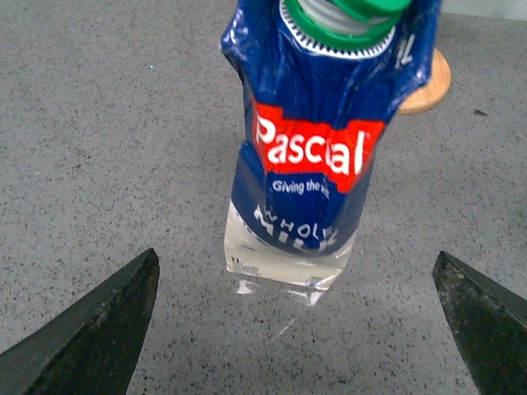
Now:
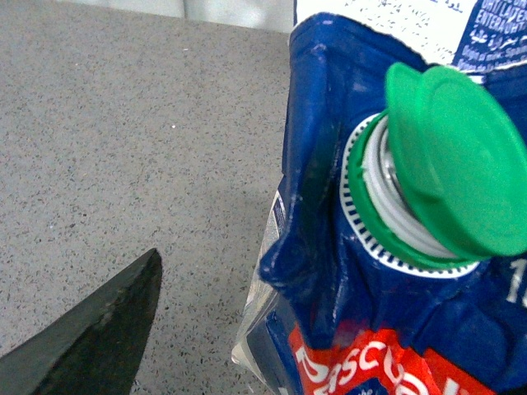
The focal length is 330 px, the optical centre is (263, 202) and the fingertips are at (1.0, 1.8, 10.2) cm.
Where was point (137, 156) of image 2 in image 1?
[135, 106]
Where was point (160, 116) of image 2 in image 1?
[154, 71]
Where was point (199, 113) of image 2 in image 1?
[190, 67]
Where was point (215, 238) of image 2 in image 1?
[209, 172]
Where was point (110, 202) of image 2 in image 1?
[112, 146]
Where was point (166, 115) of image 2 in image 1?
[160, 70]
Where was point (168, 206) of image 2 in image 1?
[165, 147]
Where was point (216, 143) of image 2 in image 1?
[207, 93]
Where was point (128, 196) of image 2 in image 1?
[128, 140]
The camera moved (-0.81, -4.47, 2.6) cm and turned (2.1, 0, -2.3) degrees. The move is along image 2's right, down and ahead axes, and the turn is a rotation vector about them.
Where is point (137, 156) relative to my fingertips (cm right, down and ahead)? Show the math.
Same point in image 1: (135, 106)
Lens distortion: small
Corrected for the turn = (135, 106) rotated by (-2.1, 0, 2.3) degrees = (140, 114)
Shift in y = 114 - 156 = -42 px
Pixels from centre = 114 - 202 = -88 px
Depth = (focal length * move down - pixels from centre * move ahead) / shift = (330 * (-4.47) - (-88) * 2.6) / (-42) = (-1475.1 - (-228.8)) / (-42) = -1246.3 / (-42) = 29.7 cm
Right of the camera = (x - centre x) * depth / focal length = (137 - 263) * 29.7 / 330 = -11.3 cm
Down from the camera = (y - centre y) * depth / focal length = (156 - 202) * 29.7 / 330 = -4.1 cm
Offset = (right, down, depth) - fingertips = (-11.3, -4.1, 29.7) - (1.0, 1.8, 10.2) = (-12.3, -5.9, 19.5) cm
Between the fingers? no
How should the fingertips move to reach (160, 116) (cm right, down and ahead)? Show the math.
Same point in image 1: (154, 71)
Lens distortion: small
Corrected for the turn = (154, 71) rotated by (-2.1, 0, 2.3) degrees = (161, 81)
Shift in y = 81 - 116 = -35 px
Pixels from centre = 81 - 202 = -121 px
Depth = (focal length * move down - pixels from centre * move ahead) / shift = (330 * (-4.47) - (-121) * 2.6) / (-35) = (-1475.1 - (-314.6)) / (-35) = -1160.5 / (-35) = 33.2 cm
Right of the camera = (x - centre x) * depth / focal length = (160 - 263) * 33.2 / 330 = -10.4 cm
Down from the camera = (y - centre y) * depth / focal length = (116 - 202) * 33.2 / 330 = -8.7 cm
Offset = (right, down, depth) - fingertips = (-10.4, -8.7, 33.2) - (1.0, 1.8, 10.2) = (-11.4, -10.5, 23.0) cm
Between the fingers? no
